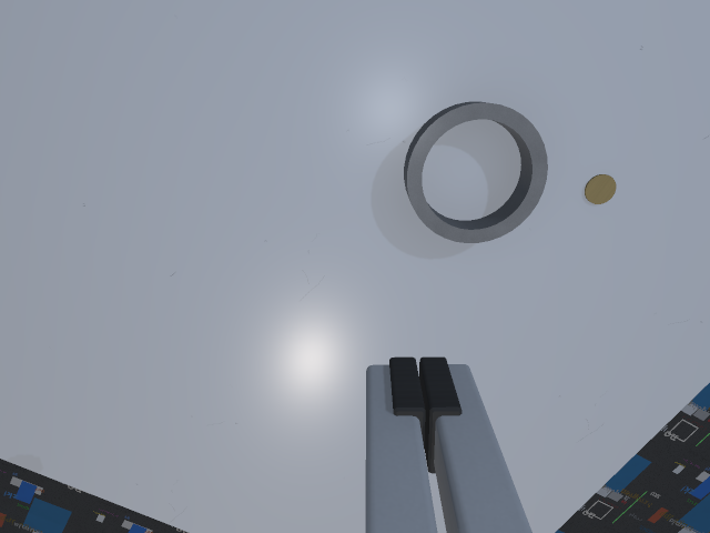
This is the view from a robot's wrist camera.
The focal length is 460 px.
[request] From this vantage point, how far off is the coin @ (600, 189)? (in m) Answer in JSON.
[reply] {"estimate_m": 0.342}
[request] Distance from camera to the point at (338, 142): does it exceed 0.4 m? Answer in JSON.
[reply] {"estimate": false}
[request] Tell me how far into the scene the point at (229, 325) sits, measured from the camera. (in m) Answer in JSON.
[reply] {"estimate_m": 0.389}
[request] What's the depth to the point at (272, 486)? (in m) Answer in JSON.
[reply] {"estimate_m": 0.455}
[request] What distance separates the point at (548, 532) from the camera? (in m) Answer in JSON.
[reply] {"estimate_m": 0.474}
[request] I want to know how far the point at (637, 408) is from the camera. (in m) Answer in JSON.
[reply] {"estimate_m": 0.416}
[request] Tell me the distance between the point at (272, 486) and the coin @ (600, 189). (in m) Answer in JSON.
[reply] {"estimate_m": 0.399}
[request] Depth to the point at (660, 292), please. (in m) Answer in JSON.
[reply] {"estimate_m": 0.374}
